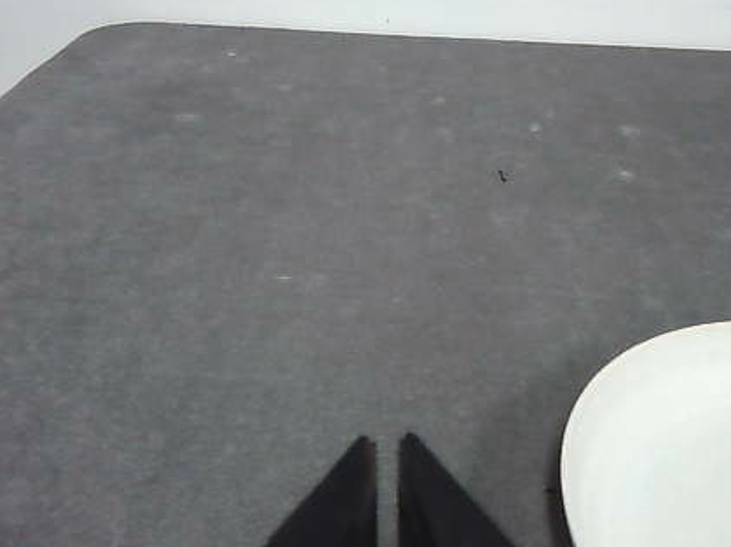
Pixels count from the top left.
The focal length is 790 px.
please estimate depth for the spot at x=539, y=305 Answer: Estimated at 36.2 centimetres.
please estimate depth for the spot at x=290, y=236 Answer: Estimated at 41.0 centimetres.
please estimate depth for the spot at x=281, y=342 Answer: Estimated at 33.6 centimetres.
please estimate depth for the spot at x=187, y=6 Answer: Estimated at 69.9 centimetres.
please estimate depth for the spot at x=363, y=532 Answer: Estimated at 9.8 centimetres.
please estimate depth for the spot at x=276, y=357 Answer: Estimated at 32.8 centimetres.
